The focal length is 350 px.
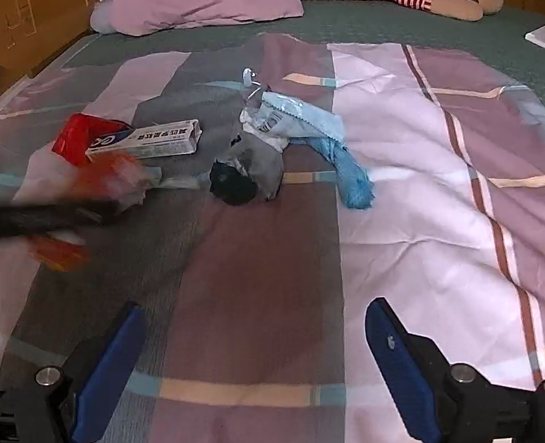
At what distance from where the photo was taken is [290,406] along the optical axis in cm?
19.6

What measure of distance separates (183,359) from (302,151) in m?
0.240

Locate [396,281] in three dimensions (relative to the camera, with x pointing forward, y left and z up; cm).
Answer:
(24.9, -9.4, -4.6)

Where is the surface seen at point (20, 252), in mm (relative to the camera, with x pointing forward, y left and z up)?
(290, 260, -34)

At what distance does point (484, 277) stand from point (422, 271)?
0.056m

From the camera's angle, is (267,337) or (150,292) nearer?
(267,337)

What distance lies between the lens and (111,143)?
1.205 ft

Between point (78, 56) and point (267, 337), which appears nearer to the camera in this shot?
point (267, 337)

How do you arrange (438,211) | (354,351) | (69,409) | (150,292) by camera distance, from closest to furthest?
1. (69,409)
2. (354,351)
3. (150,292)
4. (438,211)

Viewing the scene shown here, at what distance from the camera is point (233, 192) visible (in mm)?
303

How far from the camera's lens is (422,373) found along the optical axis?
8.1cm

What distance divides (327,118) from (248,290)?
0.545 feet

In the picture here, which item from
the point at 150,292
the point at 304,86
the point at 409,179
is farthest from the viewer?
the point at 304,86

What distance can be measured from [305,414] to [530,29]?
123.8 cm

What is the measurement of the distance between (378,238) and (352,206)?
0.131 feet

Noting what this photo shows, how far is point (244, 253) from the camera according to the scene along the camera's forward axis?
0.912ft

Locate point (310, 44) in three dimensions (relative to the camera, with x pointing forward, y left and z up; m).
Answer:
(0.578, -0.072, 0.324)

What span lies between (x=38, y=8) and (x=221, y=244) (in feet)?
2.796

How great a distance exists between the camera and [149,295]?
25.5 centimetres

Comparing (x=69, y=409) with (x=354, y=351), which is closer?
(x=69, y=409)

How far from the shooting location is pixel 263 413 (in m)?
0.194

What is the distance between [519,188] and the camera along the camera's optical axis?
301 millimetres

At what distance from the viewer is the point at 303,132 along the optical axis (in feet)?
1.040
